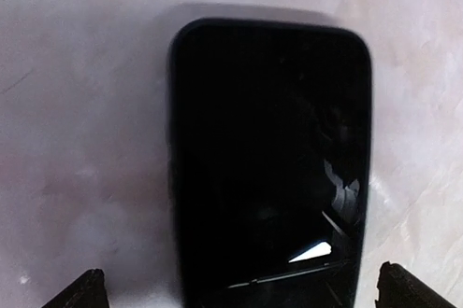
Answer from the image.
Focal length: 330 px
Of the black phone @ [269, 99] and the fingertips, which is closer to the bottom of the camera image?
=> The fingertips.
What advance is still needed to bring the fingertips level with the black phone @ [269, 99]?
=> Roughly 3.5 cm.
